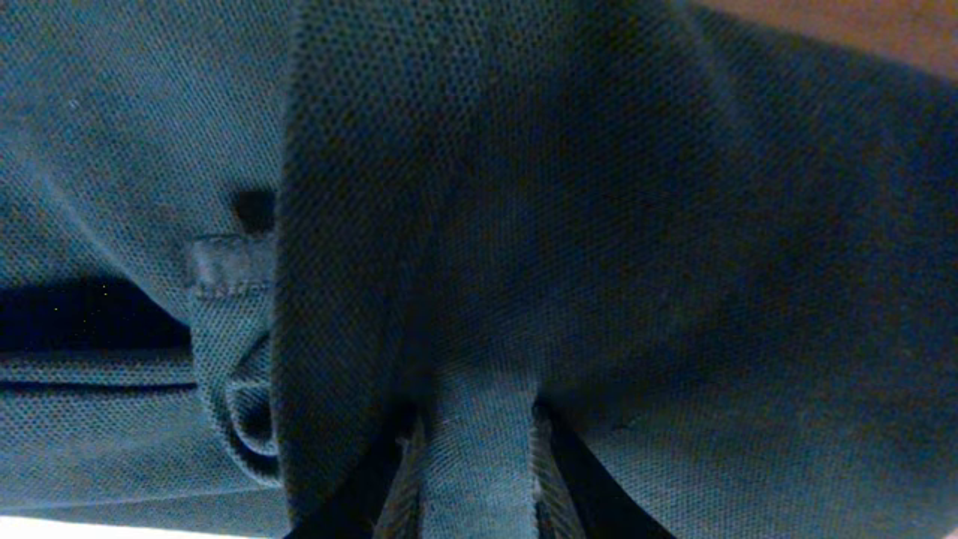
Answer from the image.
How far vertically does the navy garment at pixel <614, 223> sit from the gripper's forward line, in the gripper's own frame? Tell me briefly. Target offset 4.2 centimetres up.
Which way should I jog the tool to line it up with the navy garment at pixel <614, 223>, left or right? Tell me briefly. Right.
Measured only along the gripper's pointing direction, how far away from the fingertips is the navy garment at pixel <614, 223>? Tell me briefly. Something like 1.0 centimetres.
